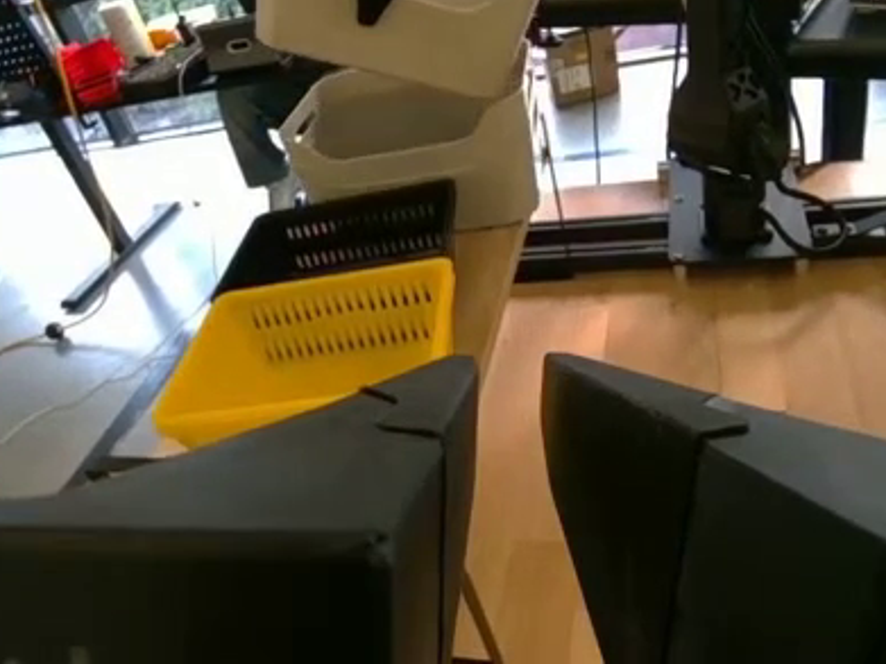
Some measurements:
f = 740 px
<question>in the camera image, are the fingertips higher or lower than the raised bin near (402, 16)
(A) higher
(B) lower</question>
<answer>B</answer>
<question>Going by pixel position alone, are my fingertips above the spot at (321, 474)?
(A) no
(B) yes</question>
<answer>B</answer>
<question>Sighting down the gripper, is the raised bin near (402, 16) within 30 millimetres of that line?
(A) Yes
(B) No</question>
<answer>B</answer>
